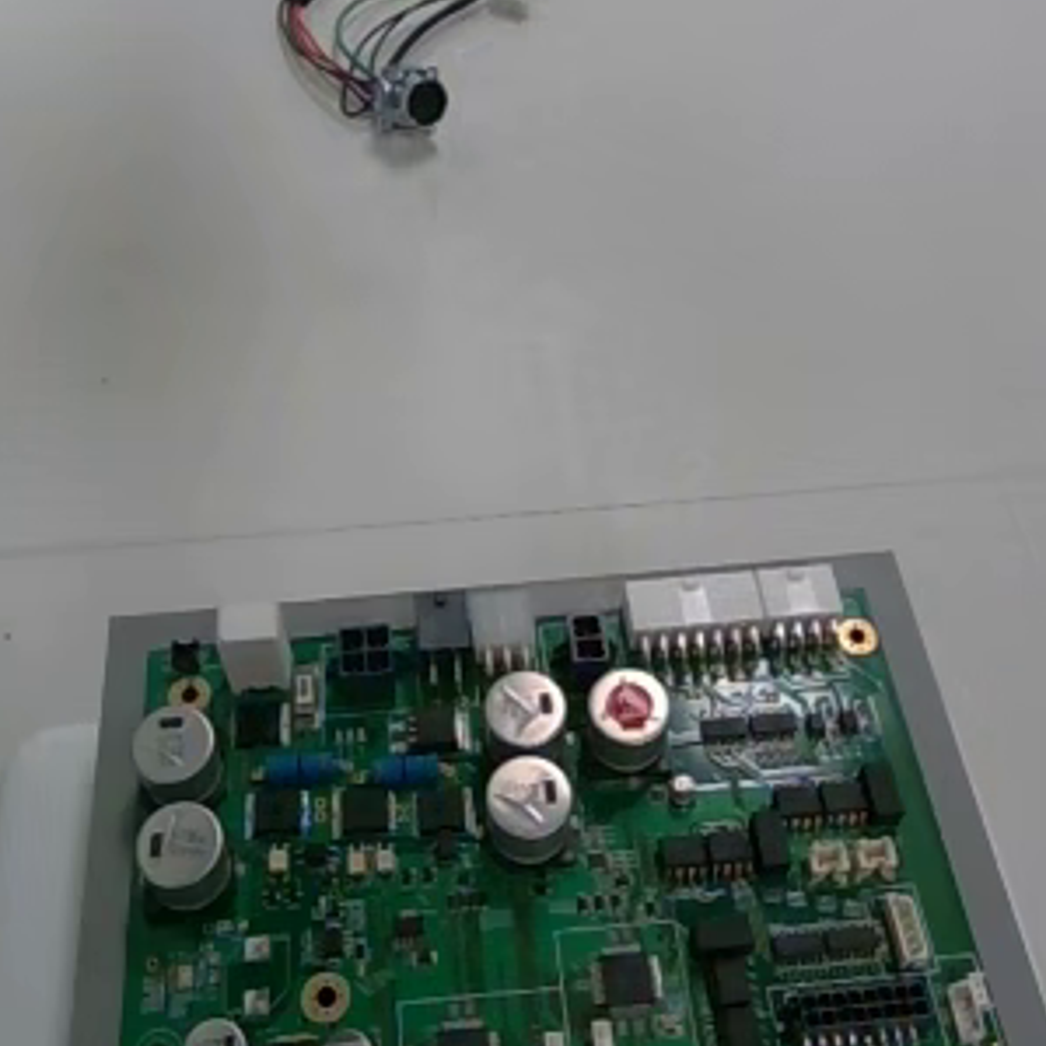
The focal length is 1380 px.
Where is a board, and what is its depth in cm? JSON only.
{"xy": [729, 1016], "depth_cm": 26.5}
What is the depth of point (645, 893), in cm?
28.3
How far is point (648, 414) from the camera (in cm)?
55.7
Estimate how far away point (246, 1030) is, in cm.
26.8
